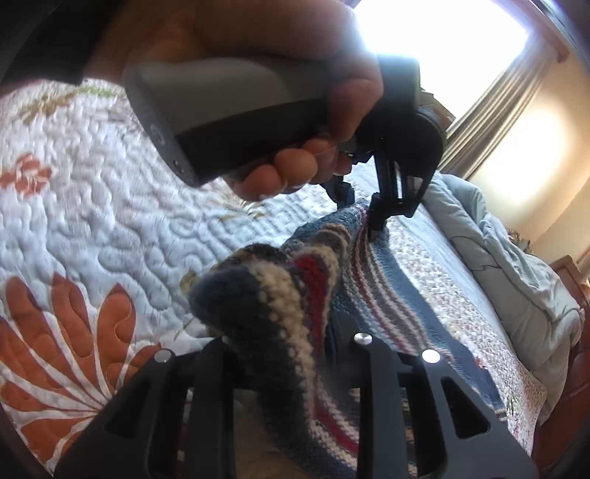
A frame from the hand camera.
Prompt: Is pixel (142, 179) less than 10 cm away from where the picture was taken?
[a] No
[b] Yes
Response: [a] No

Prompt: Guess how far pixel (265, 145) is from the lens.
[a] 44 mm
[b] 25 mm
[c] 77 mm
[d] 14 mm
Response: [c] 77 mm

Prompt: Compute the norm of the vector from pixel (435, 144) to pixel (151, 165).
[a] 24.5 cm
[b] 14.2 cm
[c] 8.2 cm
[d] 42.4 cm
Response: [a] 24.5 cm

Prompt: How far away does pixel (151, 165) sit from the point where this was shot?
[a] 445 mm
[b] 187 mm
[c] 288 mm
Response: [b] 187 mm

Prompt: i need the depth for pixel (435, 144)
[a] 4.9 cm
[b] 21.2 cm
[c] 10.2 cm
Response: [c] 10.2 cm

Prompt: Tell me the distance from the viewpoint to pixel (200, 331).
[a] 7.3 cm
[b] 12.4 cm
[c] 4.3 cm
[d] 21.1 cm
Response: [b] 12.4 cm

